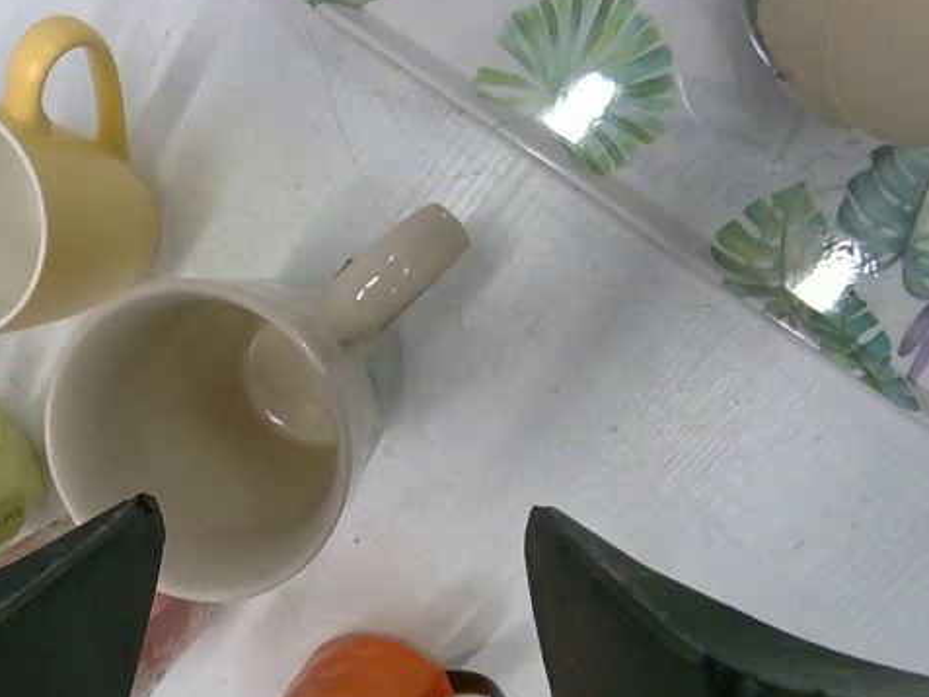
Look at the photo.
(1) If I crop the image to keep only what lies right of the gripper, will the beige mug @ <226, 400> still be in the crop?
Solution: no
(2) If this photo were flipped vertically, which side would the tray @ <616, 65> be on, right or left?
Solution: right
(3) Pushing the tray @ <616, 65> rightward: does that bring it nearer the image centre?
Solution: no
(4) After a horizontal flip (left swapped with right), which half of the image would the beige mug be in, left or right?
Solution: right
